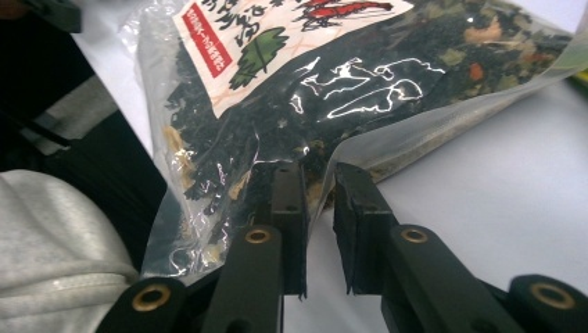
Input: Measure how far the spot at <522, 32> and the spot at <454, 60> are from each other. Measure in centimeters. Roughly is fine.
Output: Approximately 2 centimeters.
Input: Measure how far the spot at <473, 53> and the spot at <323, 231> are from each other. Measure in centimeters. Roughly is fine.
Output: Approximately 10 centimeters.
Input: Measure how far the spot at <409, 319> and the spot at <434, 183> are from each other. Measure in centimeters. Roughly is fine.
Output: Approximately 7 centimeters.
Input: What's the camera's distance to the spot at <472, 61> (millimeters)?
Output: I'd estimate 123 millimeters.
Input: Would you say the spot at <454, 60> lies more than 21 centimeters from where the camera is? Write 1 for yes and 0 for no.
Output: 0
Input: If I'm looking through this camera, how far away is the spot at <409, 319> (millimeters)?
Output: That's 61 millimeters.
